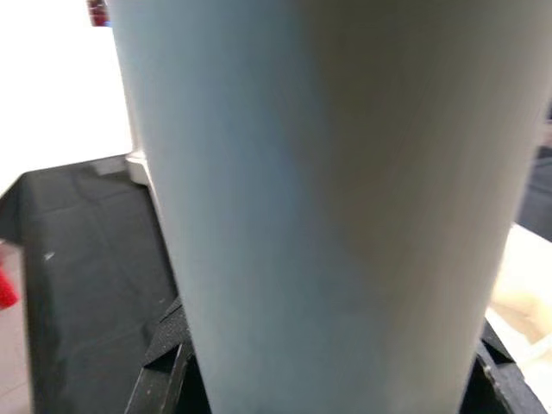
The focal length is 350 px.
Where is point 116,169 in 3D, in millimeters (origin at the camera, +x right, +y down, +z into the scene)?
(-242, -52, 523)

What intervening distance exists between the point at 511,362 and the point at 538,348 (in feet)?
0.610

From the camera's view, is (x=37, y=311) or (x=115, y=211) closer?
(x=37, y=311)

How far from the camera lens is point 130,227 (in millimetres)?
382

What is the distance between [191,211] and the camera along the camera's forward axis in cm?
4.9

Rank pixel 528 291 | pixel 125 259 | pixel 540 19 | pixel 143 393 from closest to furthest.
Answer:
pixel 540 19 < pixel 143 393 < pixel 528 291 < pixel 125 259

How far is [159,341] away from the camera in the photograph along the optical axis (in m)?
0.070

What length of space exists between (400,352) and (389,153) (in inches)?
1.25

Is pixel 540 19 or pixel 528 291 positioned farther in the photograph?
pixel 528 291

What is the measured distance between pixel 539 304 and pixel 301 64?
0.871 ft

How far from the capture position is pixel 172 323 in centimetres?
7.3

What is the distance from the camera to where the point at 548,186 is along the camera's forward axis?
1.242ft

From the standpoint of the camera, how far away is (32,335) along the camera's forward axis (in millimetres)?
256

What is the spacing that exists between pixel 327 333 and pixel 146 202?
0.416 metres

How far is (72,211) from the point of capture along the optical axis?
41.8cm

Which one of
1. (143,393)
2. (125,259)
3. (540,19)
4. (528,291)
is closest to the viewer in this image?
(540,19)

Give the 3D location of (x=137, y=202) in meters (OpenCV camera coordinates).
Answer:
(-0.173, -0.002, 0.432)

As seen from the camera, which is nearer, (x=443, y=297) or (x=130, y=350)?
(x=443, y=297)

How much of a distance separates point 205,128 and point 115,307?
0.278m

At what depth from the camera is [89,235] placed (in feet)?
1.214

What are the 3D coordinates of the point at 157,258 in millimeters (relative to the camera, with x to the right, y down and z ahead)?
(-114, 52, 332)

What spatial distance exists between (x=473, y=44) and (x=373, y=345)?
0.135 feet

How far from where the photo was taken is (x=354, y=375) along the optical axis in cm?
5.4
